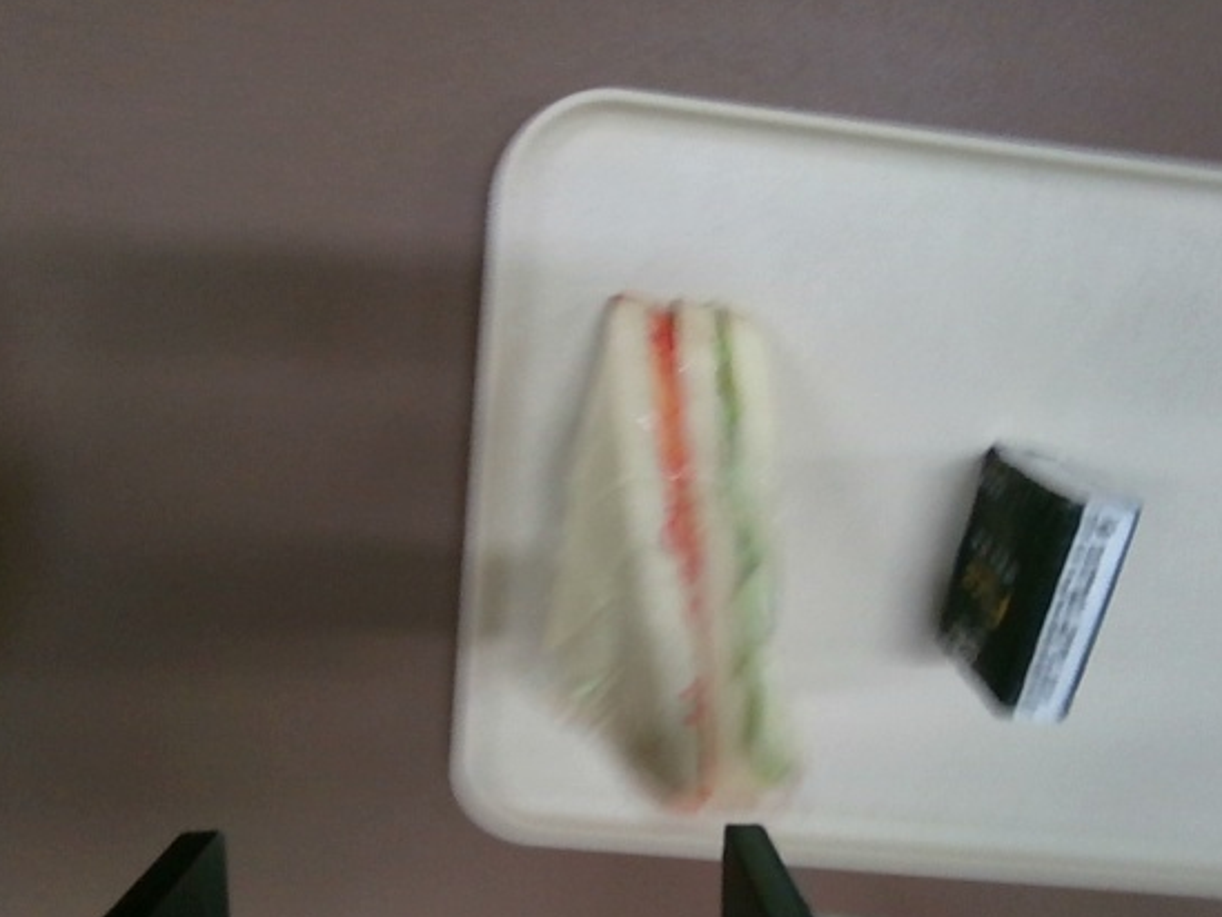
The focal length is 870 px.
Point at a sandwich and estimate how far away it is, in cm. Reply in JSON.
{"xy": [680, 559], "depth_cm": 23.9}
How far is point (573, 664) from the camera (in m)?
0.279
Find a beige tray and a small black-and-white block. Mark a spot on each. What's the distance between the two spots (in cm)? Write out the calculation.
Beige tray: pixel (947, 259), depth ≈ 27.2 cm
Small black-and-white block: pixel (1036, 582), depth ≈ 25.3 cm
Gap in the image plane ≈ 10.2 cm
Depth gap = 27.2 − 25.3 = 1.9 cm
Distance = √(gap in the image plane² + depth gap²) = √(10.2² + 1.9²) = 10.4 cm
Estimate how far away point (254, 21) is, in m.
0.249
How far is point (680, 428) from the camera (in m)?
0.257
